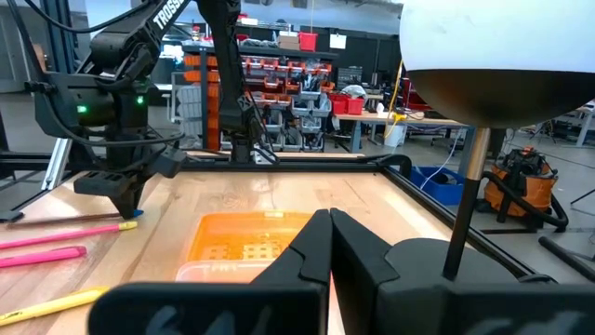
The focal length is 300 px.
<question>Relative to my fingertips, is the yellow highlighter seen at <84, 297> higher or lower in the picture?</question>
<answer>lower</answer>
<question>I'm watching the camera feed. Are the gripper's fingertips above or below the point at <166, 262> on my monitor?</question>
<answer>above</answer>
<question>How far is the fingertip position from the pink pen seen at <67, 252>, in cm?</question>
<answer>41.8 cm</answer>
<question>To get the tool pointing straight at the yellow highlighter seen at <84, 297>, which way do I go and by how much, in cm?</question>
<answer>23.6 cm left, 17.9 cm down</answer>
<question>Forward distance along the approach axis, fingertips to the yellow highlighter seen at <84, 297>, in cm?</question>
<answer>14.7 cm</answer>
